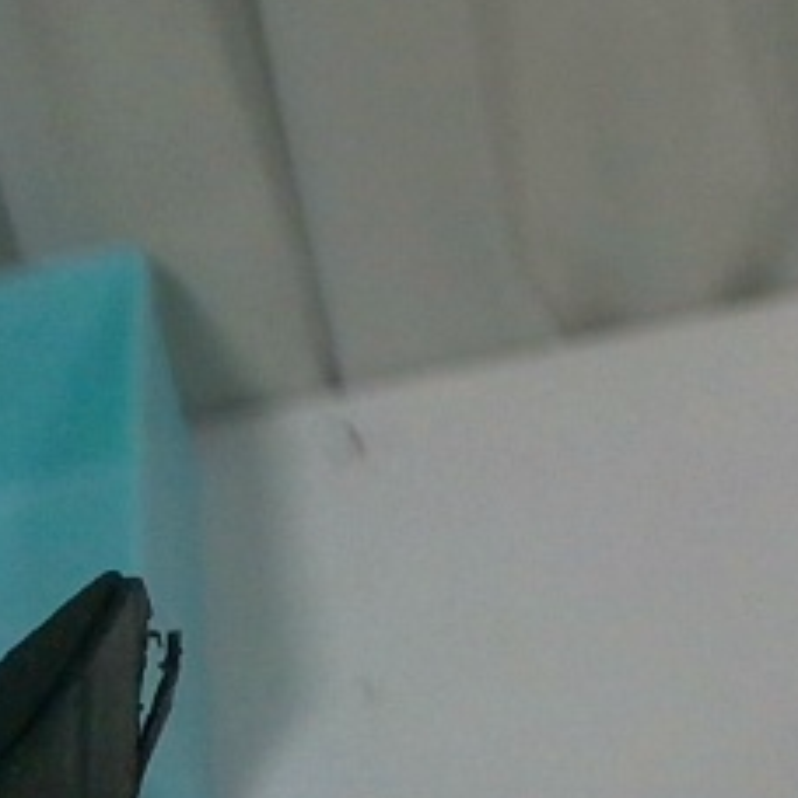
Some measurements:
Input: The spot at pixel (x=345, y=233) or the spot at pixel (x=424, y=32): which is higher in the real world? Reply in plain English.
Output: It's the spot at pixel (x=424, y=32).
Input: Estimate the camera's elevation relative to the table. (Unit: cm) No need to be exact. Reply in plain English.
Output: The camera is at 39 centimetres.
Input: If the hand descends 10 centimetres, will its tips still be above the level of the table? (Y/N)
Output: Y.
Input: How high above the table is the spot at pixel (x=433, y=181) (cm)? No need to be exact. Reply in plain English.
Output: Its height is 11 centimetres.
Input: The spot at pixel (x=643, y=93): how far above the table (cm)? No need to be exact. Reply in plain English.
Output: It's 13 centimetres up.
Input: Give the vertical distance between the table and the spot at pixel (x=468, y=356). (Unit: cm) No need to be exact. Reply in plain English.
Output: Its height is 0 centimetres.
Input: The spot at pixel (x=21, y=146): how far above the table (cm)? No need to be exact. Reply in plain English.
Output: It's 16 centimetres up.
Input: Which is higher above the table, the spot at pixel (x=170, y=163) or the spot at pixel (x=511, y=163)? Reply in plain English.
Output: It's the spot at pixel (x=170, y=163).
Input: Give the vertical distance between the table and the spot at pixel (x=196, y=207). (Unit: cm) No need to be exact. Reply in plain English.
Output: It's 11 centimetres up.
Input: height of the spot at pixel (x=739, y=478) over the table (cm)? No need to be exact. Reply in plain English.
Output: It's 0 centimetres up.
